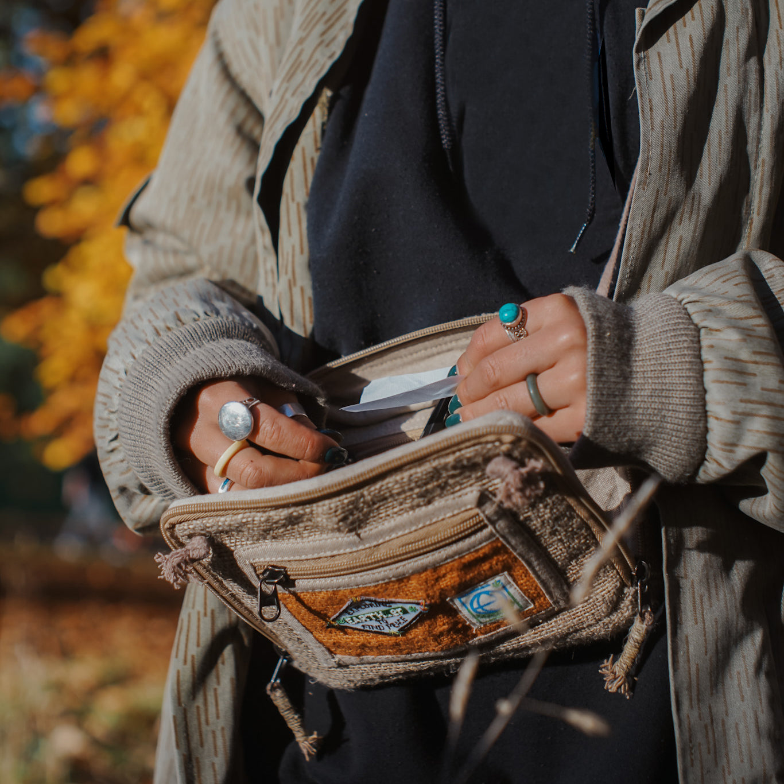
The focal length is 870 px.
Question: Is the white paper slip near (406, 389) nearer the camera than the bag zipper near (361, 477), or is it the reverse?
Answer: the bag zipper

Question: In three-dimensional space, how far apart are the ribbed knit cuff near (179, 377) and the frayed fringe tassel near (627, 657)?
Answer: 291 millimeters

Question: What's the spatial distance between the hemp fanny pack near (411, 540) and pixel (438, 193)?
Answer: 234 millimeters

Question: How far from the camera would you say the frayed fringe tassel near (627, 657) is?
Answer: 475 millimeters

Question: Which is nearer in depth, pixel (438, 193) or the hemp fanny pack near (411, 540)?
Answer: the hemp fanny pack near (411, 540)

